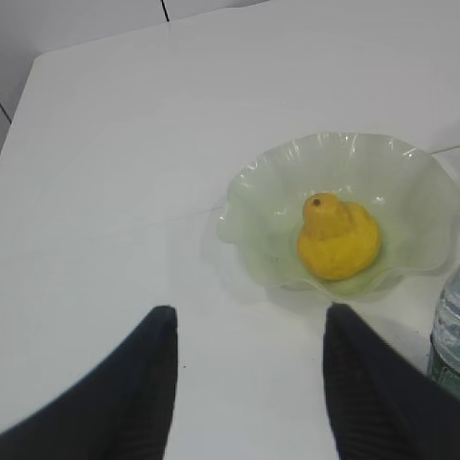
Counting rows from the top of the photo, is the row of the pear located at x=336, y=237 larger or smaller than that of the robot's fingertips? smaller
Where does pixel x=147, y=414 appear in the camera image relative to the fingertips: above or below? below
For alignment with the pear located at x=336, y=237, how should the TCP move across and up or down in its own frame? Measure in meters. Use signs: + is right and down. 0.077, 0.088
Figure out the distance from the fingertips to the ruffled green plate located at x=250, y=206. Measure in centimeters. 36.8
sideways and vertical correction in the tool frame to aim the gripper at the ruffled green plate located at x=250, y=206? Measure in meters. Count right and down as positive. 0.005, 0.094
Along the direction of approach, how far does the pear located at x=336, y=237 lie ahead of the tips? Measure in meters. 0.265
